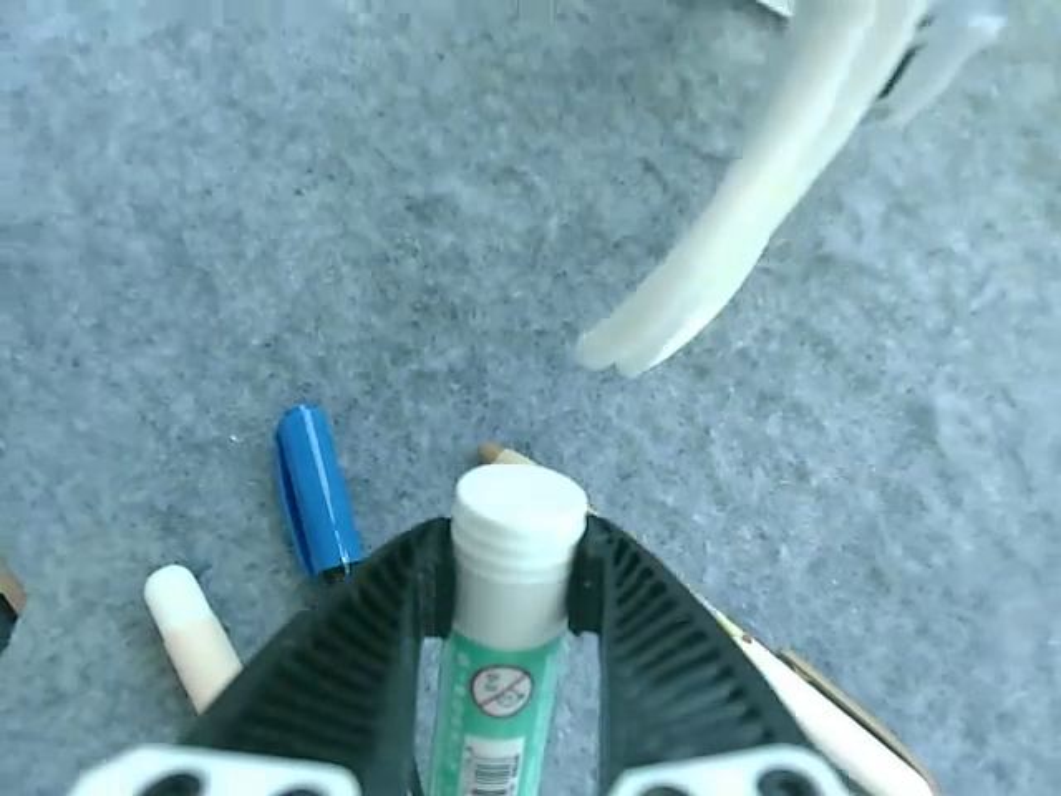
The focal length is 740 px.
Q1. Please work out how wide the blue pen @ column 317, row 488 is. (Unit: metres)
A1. 0.016m.

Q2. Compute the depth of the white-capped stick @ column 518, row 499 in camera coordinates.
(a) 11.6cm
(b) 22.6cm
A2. (a) 11.6cm

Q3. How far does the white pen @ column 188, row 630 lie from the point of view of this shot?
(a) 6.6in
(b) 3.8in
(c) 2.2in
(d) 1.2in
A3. (a) 6.6in

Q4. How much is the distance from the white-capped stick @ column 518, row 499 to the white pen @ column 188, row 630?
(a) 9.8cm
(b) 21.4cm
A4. (a) 9.8cm

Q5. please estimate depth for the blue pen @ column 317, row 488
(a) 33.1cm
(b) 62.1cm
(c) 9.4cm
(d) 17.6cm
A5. (d) 17.6cm

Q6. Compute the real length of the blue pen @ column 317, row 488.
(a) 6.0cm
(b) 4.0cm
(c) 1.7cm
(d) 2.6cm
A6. (b) 4.0cm

